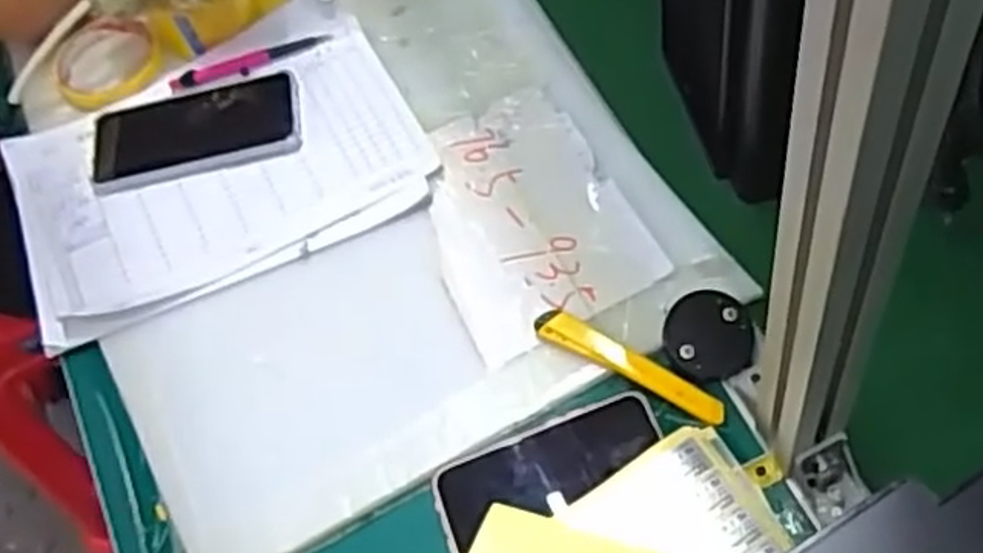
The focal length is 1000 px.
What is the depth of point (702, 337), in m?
0.66
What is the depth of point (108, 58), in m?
0.82
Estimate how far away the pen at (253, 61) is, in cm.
81.2
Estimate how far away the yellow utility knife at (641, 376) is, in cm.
66.1
